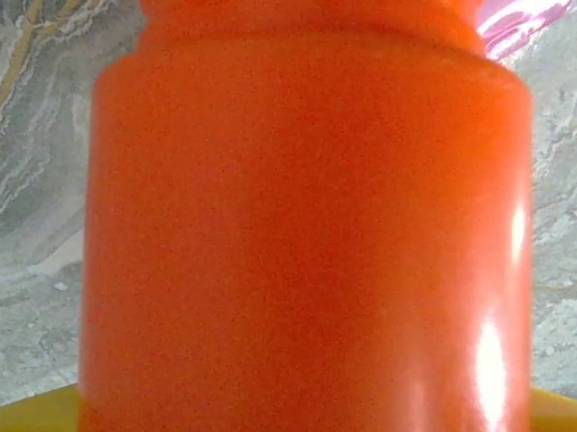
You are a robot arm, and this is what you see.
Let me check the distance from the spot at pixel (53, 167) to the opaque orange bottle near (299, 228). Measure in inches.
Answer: About 3.2 inches
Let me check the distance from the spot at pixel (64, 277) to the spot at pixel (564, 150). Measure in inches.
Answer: About 4.9 inches
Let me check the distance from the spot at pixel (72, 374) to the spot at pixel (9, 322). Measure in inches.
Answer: About 0.9 inches
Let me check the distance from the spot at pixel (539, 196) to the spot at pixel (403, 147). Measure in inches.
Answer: About 3.6 inches
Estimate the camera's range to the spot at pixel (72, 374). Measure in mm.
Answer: About 141 millimetres
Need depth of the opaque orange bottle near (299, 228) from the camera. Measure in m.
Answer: About 0.051 metres
